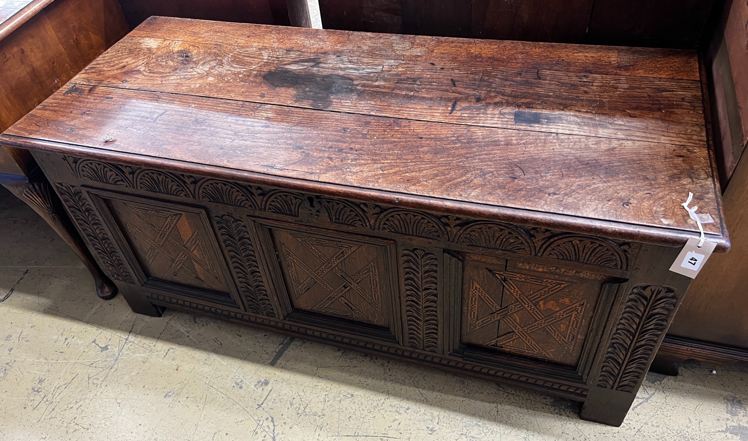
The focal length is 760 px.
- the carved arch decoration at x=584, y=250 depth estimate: 118 centimeters
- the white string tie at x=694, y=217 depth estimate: 111 centimeters
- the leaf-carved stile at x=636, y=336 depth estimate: 129 centimeters
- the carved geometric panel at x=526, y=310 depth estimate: 133 centimeters
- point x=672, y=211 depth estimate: 112 centimeters
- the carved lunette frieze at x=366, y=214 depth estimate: 127 centimeters
